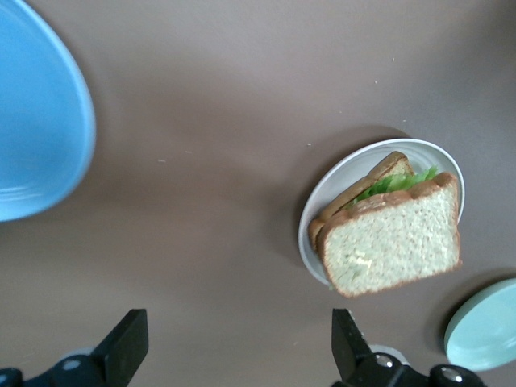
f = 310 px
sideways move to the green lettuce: right: 5.9 inches
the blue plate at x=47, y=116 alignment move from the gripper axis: left: 6.6 inches; up: 4.7 inches
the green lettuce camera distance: 13.1 inches
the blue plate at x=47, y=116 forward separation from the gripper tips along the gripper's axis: 4.0 inches
